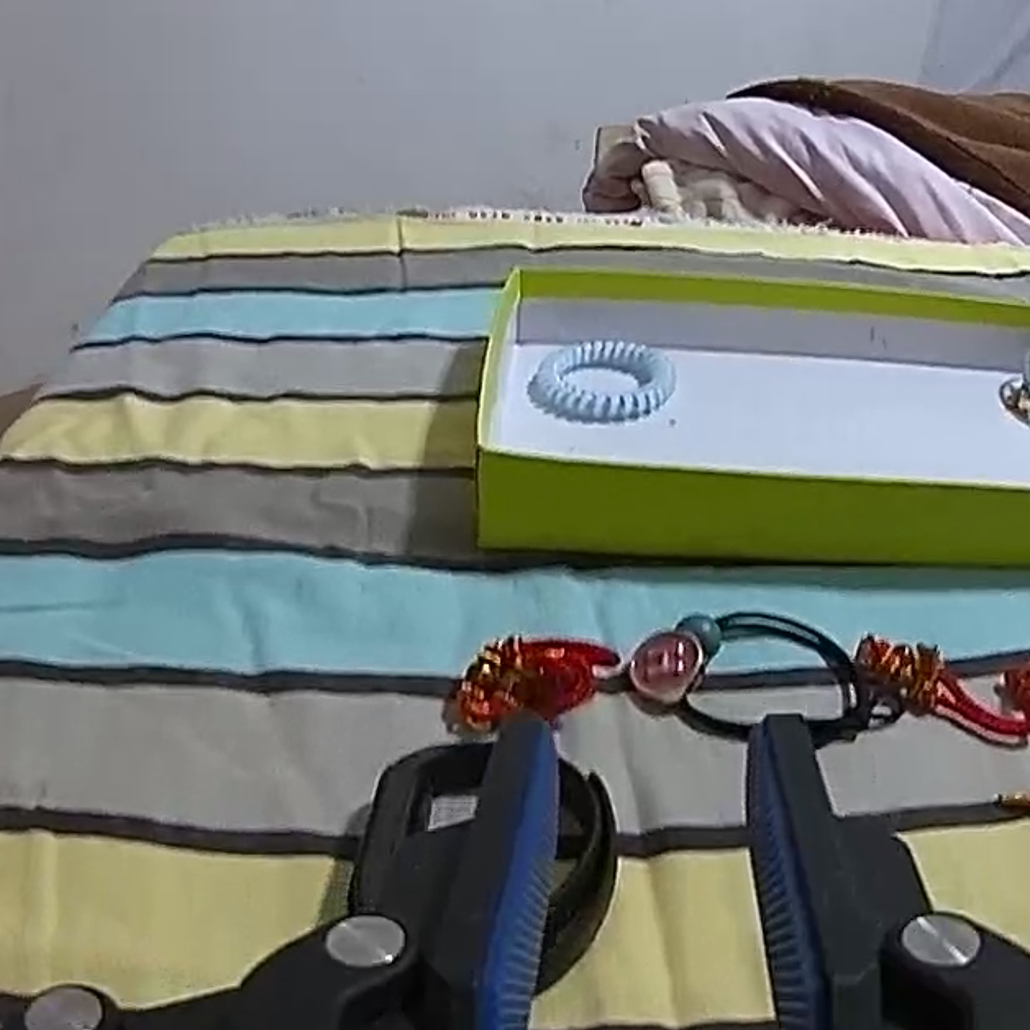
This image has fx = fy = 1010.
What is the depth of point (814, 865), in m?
0.086
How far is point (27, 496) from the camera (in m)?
0.297
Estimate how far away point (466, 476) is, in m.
0.335
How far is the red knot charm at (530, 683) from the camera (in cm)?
25.2
